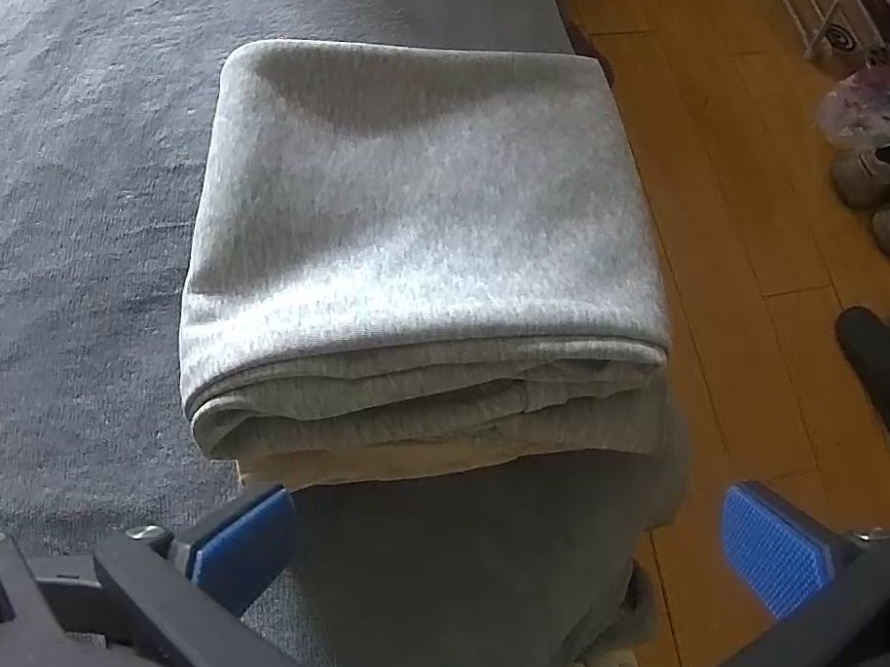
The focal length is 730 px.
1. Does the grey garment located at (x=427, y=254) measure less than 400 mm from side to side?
yes
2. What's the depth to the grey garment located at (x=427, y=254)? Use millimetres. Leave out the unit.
364
